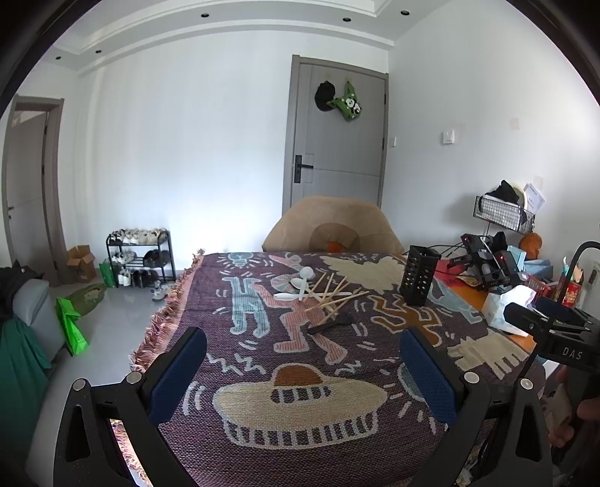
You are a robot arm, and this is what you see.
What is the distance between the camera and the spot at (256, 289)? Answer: about 0.53 m
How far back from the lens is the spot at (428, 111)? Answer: about 1.15 m
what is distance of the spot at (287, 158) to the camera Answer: about 1.75 m
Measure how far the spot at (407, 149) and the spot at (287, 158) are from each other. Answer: about 0.97 m
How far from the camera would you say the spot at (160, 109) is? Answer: about 1.39 m
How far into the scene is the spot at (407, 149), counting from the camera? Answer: about 1.49 m
